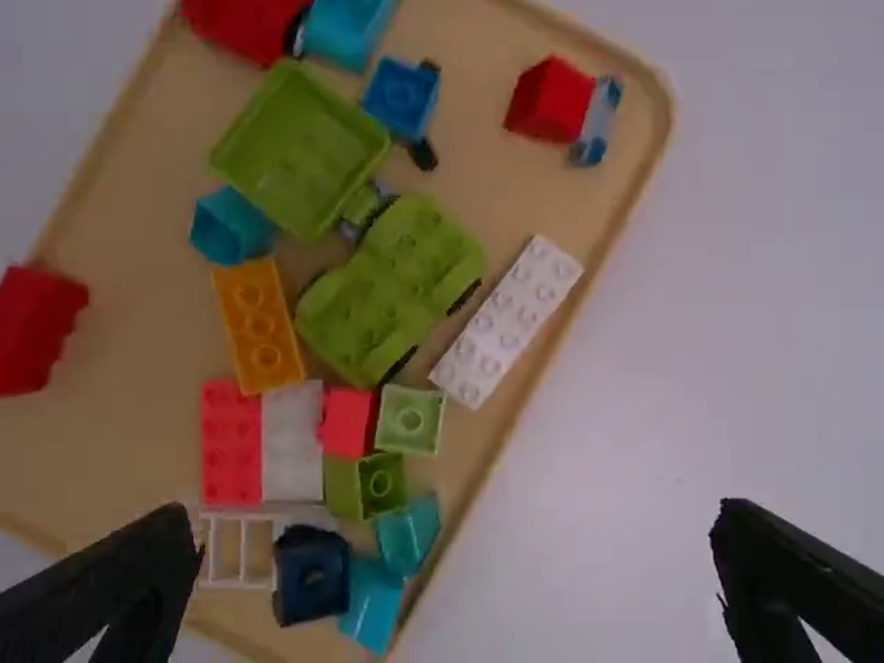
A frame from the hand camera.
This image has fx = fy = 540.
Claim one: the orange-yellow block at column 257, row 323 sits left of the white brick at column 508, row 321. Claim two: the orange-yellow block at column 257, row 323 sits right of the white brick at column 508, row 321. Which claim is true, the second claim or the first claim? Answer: The first claim
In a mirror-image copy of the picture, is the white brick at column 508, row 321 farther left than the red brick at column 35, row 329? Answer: Yes
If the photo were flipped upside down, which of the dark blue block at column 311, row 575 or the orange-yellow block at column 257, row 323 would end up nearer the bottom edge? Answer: The orange-yellow block
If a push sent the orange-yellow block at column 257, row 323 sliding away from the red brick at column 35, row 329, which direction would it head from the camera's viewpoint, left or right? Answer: Right
